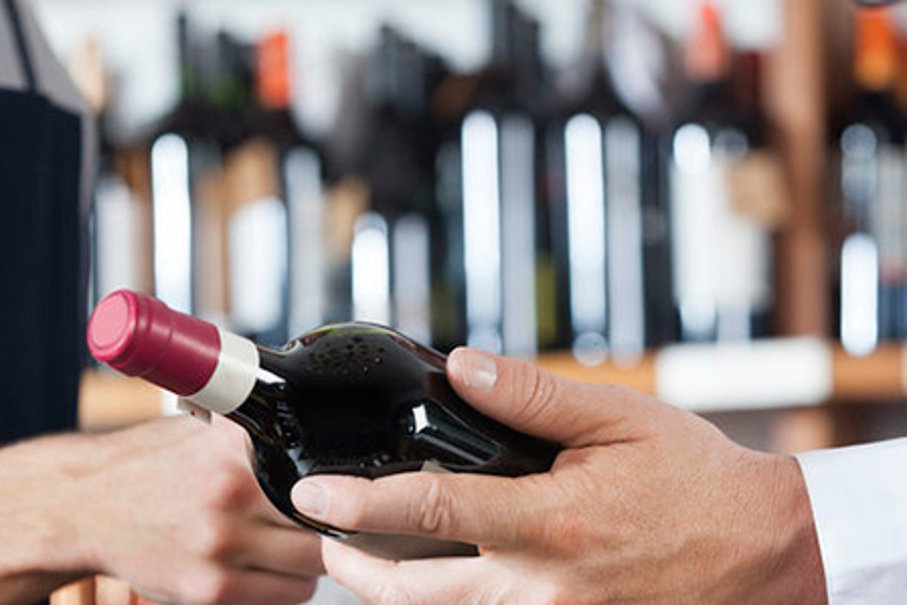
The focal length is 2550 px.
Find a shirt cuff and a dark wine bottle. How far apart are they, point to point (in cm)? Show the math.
Shirt cuff: at (883, 563), depth ≈ 100.7 cm
Dark wine bottle: at (320, 405), depth ≈ 96.5 cm
Gap in the image plane ≈ 22.9 cm
Depth gap = 100.7 - 96.5 = 4.2 cm
Straight-line distance = sqrt(gap in the image plane^2 + depth gap^2) = sqrt(22.9^2 + 4.2^2) = 23.3 cm
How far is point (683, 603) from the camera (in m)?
0.991
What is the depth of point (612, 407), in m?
0.983
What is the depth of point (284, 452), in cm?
97.6
